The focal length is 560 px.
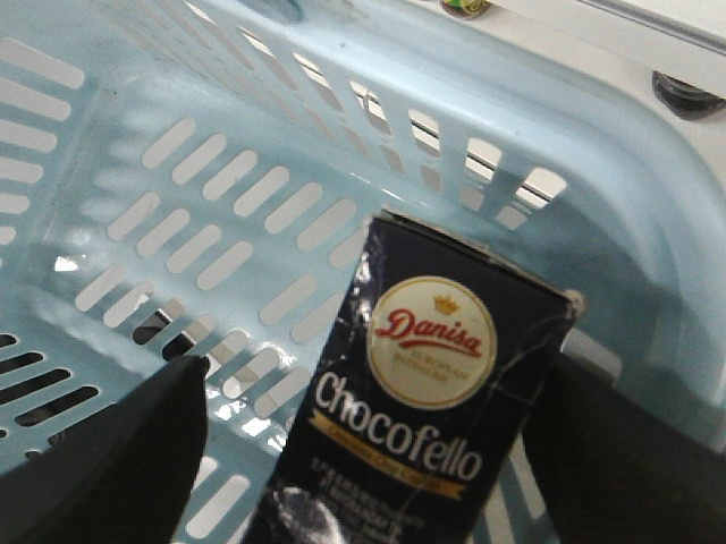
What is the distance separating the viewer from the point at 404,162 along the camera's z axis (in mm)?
221

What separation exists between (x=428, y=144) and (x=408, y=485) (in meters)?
0.100

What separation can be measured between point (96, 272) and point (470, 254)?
0.873 ft

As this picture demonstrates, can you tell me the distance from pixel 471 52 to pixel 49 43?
234 mm

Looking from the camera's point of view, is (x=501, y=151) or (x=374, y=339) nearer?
(x=374, y=339)

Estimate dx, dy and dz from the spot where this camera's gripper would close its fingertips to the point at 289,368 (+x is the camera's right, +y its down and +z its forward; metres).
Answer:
(-0.038, 0.028, 0.157)

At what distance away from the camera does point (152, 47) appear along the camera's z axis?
10.46 inches

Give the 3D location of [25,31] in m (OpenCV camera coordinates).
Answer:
(-0.155, -0.102, 0.252)

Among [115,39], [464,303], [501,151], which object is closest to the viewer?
[464,303]

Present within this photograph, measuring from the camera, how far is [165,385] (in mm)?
99

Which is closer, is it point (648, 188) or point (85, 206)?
point (648, 188)

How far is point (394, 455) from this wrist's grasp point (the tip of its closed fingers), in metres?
0.022

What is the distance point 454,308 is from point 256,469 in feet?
0.673

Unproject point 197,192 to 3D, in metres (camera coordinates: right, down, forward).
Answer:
(-0.087, -0.032, 0.289)

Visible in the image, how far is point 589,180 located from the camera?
0.122m

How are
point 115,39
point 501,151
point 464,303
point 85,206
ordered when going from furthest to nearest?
point 85,206 > point 115,39 > point 501,151 > point 464,303

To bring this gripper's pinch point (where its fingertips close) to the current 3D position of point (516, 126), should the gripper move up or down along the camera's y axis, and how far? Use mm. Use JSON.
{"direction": "up", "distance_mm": 58}

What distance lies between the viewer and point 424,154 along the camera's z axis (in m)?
0.182

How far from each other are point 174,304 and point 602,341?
21.5 centimetres

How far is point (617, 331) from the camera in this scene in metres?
0.144

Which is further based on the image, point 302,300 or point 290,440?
point 302,300

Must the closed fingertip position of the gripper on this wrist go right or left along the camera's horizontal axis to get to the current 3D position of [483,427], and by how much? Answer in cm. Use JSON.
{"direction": "right", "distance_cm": 2.1}

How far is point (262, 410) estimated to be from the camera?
27.9cm

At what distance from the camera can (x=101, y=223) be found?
0.303 meters

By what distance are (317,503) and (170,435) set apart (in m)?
0.031

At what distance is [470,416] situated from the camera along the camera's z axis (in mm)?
98

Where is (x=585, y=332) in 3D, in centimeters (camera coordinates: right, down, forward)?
(6.3, 2.3, 15.9)
